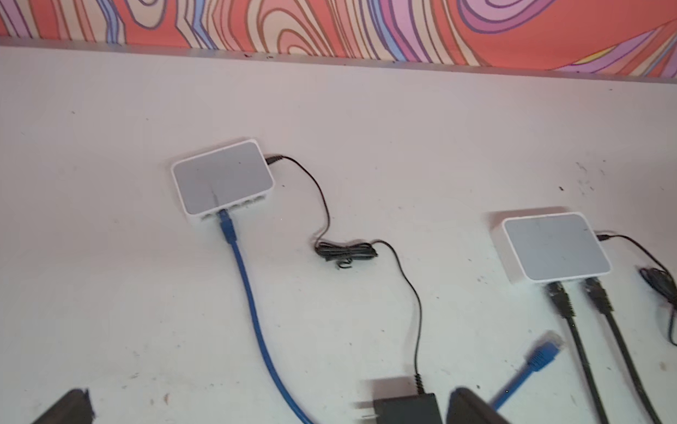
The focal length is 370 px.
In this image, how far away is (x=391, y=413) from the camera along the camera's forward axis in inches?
12.79

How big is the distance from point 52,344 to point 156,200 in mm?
163

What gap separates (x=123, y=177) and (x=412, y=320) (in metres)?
0.347

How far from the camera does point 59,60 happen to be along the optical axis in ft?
1.415

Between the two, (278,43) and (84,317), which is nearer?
(84,317)

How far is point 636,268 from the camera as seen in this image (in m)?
0.490

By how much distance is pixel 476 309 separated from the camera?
1.369 ft

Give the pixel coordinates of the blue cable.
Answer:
[251,314]

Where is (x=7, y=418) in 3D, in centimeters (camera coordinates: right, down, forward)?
(-27.8, 16.3, 26.3)

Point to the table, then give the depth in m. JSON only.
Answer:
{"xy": [80, 280], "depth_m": 0.323}

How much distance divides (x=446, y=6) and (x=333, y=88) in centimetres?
18.6

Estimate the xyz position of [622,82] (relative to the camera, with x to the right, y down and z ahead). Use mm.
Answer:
(420, -185, 649)

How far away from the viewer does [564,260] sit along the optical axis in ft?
1.459

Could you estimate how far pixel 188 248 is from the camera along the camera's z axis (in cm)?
36.5

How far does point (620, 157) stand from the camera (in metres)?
0.569

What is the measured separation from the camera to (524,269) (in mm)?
427

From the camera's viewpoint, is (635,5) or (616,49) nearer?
(635,5)

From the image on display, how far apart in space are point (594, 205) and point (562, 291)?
146mm

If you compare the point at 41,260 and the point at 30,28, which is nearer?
the point at 41,260
